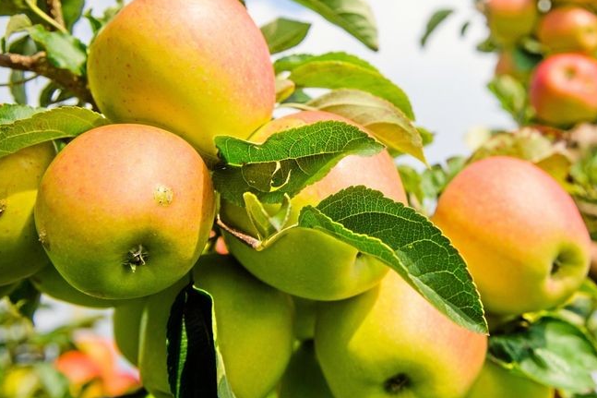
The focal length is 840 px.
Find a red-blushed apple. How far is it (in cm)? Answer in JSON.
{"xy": [523, 220], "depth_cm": 40.8}
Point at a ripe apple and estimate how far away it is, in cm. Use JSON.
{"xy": [310, 247], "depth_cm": 32.5}
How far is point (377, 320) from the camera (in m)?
0.373
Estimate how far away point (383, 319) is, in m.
0.373
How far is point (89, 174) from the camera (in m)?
0.301
